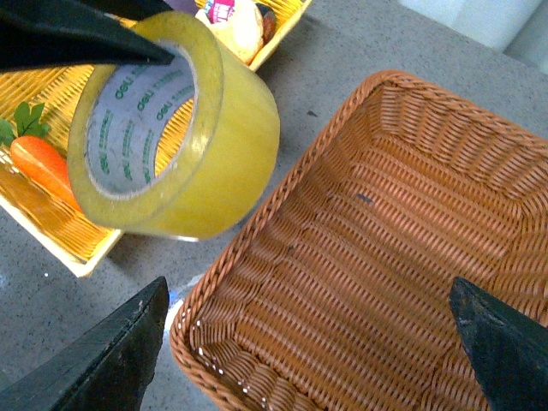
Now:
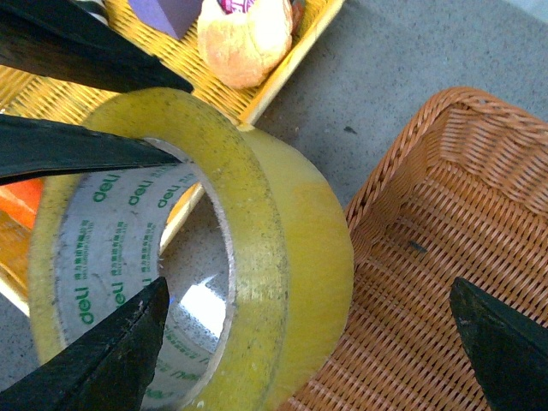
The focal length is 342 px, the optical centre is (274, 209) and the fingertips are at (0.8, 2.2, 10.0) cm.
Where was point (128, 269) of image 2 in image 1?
[133, 156]
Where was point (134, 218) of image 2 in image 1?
[140, 122]
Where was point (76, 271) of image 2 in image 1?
[100, 142]
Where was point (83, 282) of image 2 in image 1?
[104, 150]
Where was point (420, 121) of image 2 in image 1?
[358, 95]
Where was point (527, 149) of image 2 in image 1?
[444, 116]
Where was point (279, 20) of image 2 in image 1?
[252, 25]
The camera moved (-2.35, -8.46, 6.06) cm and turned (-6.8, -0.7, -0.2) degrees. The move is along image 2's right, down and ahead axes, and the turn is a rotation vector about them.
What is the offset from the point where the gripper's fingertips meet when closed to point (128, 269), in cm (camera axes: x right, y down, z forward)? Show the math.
Same point in image 1: (133, 156)
Lens distortion: small
Corrected for the turn = (133, 156) rotated by (6.8, 0.7, 0.2) degrees = (135, 113)
Parallax in y = 113 - 269 = -156 px
Pixels from centre = 113 - 209 = -96 px
Depth = (focal length * move down - pixels from centre * move ahead) / parallax = (342 * (-8.46) - (-96) * 6.06) / (-156) = (-2893.32 - (-581.76)) / (-156) = -2311.56 / (-156) = 14.8 cm
Right of the camera = (x - centre x) * depth / focal length = (128 - 274) * 14.8 / 342 = -6.3 cm
Down from the camera = (y - centre y) * depth / focal length = (269 - 209) * 14.8 / 342 = 2.6 cm
From the fingertips = (right, down, depth) - fingertips = (-6.3, 2.6, 14.8) - (0.8, 2.2, 10.0) = (-7.1, 0.4, 4.8) cm
Between the fingers? no
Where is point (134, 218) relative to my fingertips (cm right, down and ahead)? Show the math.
Same point in image 1: (140, 122)
Lens distortion: small
Corrected for the turn = (140, 122) rotated by (6.8, 0.7, 0.2) degrees = (140, 77)
Parallax in y = 77 - 218 = -141 px
Pixels from centre = 77 - 209 = -132 px
Depth = (focal length * move down - pixels from centre * move ahead) / parallax = (342 * (-8.46) - (-132) * 6.06) / (-141) = (-2893.32 - (-799.92)) / (-141) = -2093.4 / (-141) = 14.8 cm
Right of the camera = (x - centre x) * depth / focal length = (134 - 274) * 14.8 / 342 = -6.1 cm
Down from the camera = (y - centre y) * depth / focal length = (218 - 209) * 14.8 / 342 = 0.4 cm
From the fingertips = (right, down, depth) - fingertips = (-6.1, 0.4, 14.8) - (0.8, 2.2, 10.0) = (-6.9, -1.8, 4.8) cm
Between the fingers? no
